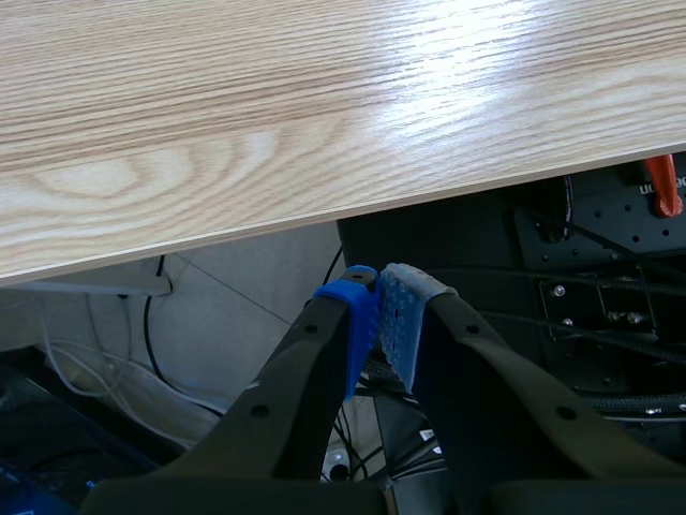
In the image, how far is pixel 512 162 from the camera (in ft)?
0.53

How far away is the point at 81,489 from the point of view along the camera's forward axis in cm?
65.0

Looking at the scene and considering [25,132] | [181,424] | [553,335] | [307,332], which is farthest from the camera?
[181,424]

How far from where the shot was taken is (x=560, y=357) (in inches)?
15.05

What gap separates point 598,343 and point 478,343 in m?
0.36

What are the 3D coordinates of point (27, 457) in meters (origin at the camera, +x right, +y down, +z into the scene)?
(-0.571, 0.343, 0.747)

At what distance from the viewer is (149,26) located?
0.16m

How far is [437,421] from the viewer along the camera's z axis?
9.9 centimetres

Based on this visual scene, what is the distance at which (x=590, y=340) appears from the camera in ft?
1.25

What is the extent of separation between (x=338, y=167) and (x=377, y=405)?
0.28m

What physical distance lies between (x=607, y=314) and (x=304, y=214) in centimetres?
33.2

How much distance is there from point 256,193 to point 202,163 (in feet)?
0.07

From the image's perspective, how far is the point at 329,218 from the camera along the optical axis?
0.523 feet

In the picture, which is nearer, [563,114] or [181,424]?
[563,114]

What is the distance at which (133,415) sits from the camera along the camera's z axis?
33.66 inches

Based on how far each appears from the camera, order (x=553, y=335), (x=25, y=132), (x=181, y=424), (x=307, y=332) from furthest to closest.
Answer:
(x=181, y=424), (x=553, y=335), (x=25, y=132), (x=307, y=332)

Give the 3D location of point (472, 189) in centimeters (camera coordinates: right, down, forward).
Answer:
(4.9, -3.0, 16.4)

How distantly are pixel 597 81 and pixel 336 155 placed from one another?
10.8 centimetres

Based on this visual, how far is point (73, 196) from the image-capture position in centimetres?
15.1

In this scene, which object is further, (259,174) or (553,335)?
(553,335)

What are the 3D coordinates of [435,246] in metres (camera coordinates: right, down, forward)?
(0.083, -0.019, 0.393)

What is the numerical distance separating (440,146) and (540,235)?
0.894 ft

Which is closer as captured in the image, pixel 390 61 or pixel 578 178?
pixel 390 61
